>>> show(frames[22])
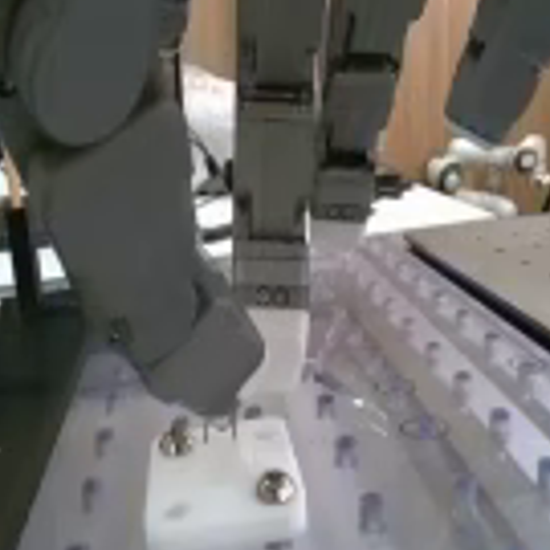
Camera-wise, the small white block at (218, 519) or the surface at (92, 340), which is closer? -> small white block at (218, 519)
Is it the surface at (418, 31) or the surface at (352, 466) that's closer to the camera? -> surface at (352, 466)
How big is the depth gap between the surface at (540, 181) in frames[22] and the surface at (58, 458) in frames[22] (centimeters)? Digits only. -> 235.3
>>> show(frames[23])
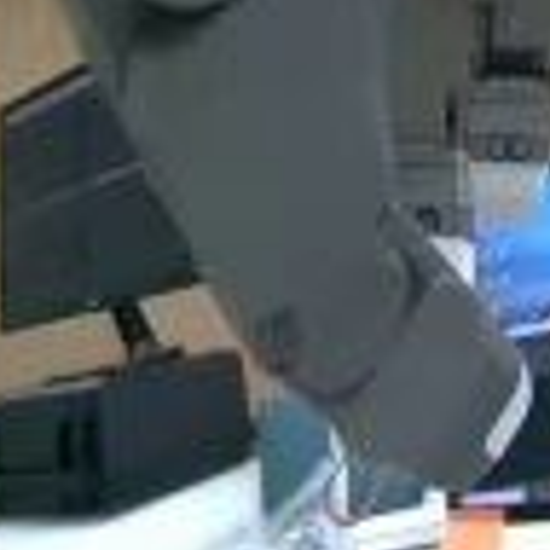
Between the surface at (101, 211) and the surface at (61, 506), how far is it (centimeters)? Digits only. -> 35.8
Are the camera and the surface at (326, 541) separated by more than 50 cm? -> Yes.
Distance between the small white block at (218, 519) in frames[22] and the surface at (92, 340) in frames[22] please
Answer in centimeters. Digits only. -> 13.5
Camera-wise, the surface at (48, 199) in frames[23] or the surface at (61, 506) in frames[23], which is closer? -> surface at (61, 506) in frames[23]
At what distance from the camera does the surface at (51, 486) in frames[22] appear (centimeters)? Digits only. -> 15.9
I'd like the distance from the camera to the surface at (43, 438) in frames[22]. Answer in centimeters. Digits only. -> 17.0
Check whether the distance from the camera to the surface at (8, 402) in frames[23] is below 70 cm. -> No.
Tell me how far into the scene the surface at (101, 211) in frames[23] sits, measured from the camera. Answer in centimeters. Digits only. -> 134.5
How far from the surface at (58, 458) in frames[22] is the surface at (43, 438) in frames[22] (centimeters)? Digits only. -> 0.7
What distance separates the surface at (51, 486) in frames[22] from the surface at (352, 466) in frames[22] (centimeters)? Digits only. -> 8.7
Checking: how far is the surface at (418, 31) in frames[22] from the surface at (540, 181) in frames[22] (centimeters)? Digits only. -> 75.0
